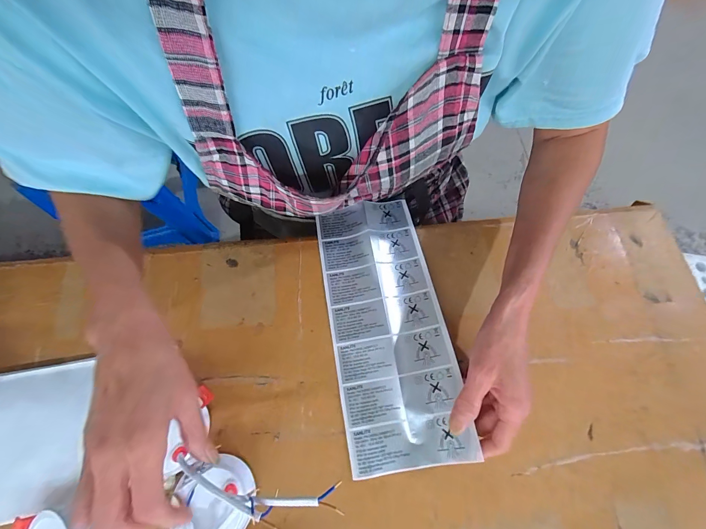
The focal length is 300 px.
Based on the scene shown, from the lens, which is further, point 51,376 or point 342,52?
point 51,376

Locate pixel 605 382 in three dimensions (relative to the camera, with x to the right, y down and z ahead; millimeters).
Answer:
(278, 130, 333)

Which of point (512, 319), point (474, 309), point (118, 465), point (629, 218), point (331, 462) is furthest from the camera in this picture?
point (629, 218)

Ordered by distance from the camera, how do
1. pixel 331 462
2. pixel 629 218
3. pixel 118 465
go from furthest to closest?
pixel 629 218
pixel 331 462
pixel 118 465

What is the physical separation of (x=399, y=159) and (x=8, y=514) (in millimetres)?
465

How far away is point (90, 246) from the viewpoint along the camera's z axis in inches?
10.56

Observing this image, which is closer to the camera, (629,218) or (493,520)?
(493,520)

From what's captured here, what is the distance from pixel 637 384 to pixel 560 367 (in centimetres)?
8.0

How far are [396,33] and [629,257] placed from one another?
0.393 metres

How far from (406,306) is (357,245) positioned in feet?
0.306

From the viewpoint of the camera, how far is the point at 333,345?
1.098 ft

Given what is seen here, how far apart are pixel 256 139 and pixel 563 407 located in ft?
1.306

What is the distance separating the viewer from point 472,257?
37.6cm

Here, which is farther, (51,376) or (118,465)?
(51,376)

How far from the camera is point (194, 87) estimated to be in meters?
0.182

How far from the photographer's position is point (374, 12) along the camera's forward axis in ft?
0.597

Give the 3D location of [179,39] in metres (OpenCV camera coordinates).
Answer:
(-0.094, -0.122, 0.164)

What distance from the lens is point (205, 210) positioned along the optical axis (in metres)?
1.182

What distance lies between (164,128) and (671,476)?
557mm

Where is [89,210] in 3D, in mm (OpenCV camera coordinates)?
(-238, -49, 274)

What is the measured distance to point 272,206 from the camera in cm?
27.8

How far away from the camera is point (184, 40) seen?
16.5 cm

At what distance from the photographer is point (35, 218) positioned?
1311 millimetres
